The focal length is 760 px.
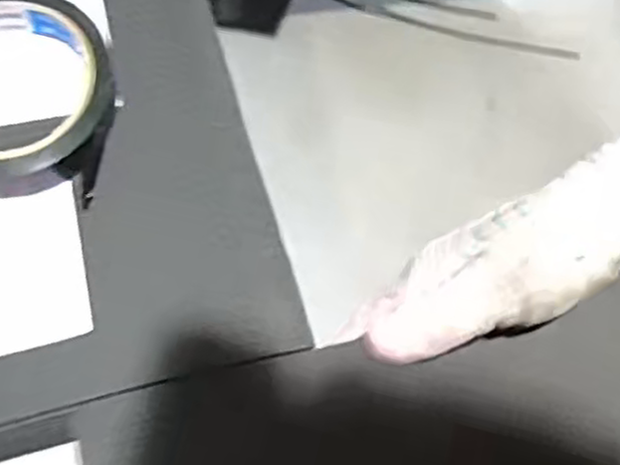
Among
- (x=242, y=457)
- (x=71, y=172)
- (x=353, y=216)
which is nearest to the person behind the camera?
(x=242, y=457)

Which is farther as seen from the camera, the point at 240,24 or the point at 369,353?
the point at 240,24

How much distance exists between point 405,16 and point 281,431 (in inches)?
49.03

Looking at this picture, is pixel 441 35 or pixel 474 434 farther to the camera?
pixel 441 35

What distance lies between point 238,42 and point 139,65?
1.05m

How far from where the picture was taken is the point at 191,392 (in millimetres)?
301

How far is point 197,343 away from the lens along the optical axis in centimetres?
30.8

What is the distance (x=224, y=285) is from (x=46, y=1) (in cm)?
15.6

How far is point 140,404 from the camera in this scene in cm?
29.5

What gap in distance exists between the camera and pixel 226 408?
302 mm

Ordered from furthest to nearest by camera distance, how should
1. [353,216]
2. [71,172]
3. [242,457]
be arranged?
[353,216], [71,172], [242,457]

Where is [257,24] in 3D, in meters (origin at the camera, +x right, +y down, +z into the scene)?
(-0.097, -0.384, 1.395)

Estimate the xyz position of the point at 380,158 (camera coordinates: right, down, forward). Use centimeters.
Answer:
(12.7, -13.3, 137.5)

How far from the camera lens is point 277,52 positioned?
138.9cm

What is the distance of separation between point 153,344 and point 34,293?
0.05 m

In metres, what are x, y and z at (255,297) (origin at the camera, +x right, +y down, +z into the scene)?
(-0.023, 0.027, 0.318)

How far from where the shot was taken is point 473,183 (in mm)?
1384

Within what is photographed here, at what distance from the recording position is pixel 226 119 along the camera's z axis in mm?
357

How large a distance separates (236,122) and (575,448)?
203 mm

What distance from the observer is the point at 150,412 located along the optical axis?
295 mm

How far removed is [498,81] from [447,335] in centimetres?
120.9

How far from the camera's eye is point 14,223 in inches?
12.70
